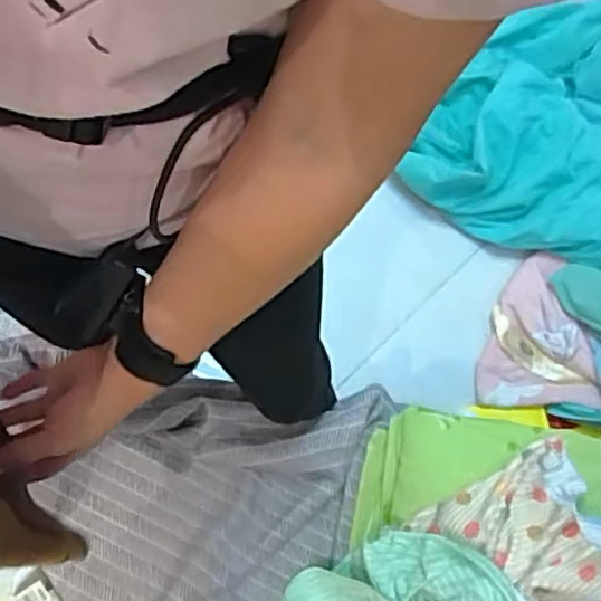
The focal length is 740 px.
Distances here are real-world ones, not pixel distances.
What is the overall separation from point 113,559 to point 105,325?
0.491 metres

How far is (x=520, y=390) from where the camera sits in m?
1.399

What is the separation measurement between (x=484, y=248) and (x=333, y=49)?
123.3cm

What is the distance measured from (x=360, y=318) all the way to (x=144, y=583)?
703mm

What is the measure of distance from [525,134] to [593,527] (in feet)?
2.911

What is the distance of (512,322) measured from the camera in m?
1.453

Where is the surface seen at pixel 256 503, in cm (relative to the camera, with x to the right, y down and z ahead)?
(-5.9, 25.7, 91.9)

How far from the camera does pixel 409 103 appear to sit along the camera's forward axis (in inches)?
13.54

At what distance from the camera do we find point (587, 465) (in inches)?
37.12

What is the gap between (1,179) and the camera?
37.5 cm

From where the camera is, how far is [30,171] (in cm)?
36.8

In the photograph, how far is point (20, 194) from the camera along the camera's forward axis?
15.43 inches

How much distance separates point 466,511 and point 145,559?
0.386m

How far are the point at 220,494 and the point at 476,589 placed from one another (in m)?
0.321

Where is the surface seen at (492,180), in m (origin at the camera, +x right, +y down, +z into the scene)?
(0.360, -0.226, 1.509)

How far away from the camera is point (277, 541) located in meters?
0.909

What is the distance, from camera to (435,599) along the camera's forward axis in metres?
0.802

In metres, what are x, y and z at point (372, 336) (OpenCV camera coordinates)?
(0.128, 0.073, 1.423)
